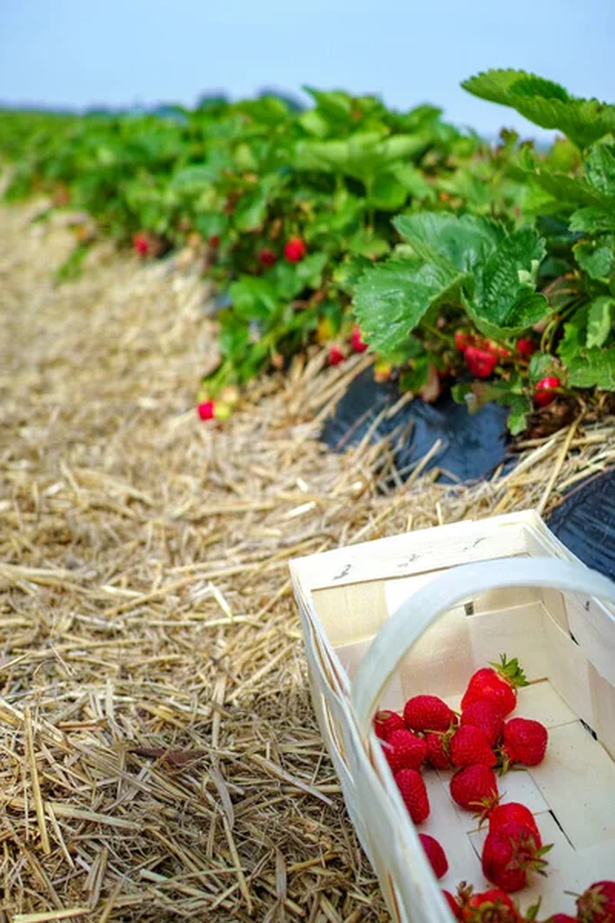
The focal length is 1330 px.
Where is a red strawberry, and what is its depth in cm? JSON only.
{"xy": [512, 856], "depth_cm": 72.7}
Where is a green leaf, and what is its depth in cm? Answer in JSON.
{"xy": [400, 299], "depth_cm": 93.6}
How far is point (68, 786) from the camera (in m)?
0.832
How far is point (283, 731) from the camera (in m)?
0.886
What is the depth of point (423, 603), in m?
0.687
